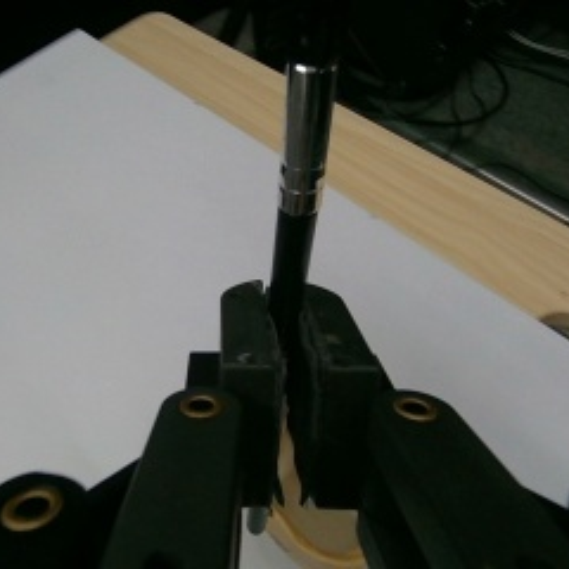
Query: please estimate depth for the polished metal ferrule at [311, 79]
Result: 6.9 centimeters
